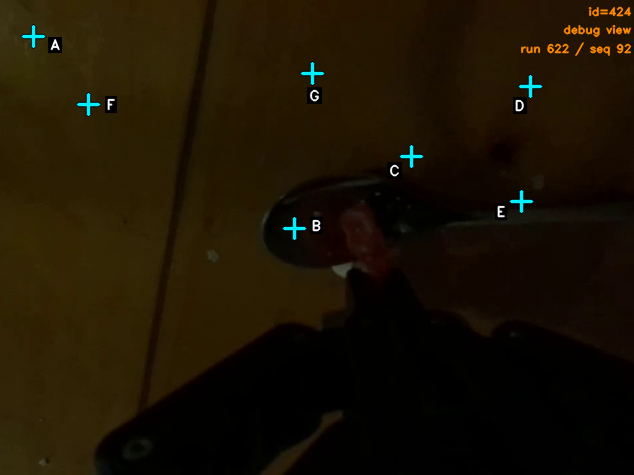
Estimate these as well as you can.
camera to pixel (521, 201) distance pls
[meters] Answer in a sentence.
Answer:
The depth is 0.169 m.
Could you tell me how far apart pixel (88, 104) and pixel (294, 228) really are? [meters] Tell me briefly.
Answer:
Roughly 0.078 m in a straight line.
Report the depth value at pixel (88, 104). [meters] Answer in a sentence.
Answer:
Pixel (88, 104) sits about 0.152 m away.
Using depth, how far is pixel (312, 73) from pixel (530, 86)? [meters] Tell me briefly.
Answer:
0.067 m or so.
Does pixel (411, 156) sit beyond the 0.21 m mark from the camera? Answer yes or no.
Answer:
No
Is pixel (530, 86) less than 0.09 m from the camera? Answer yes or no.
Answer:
No
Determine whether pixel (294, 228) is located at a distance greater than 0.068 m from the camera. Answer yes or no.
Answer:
Yes
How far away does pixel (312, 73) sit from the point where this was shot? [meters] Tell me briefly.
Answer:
About 0.150 m from the camera.
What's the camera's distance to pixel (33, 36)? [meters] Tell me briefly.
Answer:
Looks like 0.144 m.
